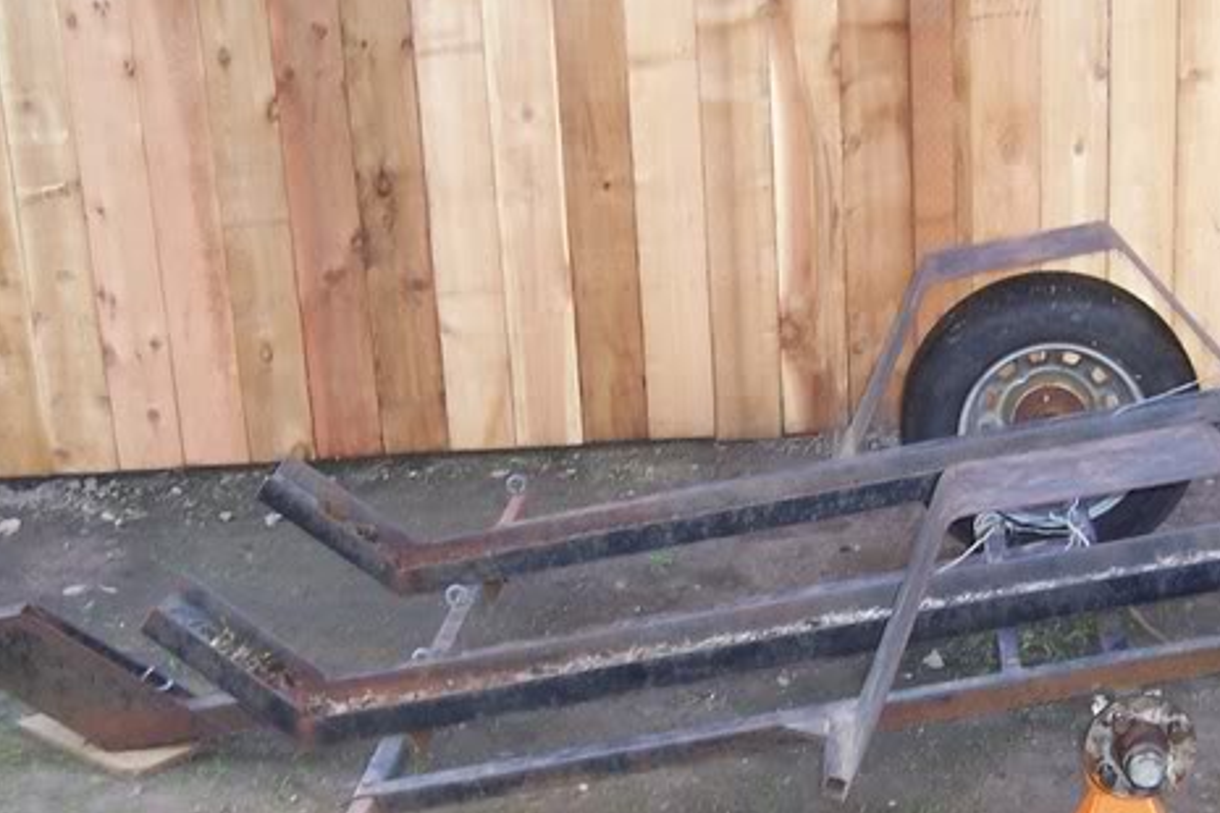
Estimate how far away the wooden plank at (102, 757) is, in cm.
362.1
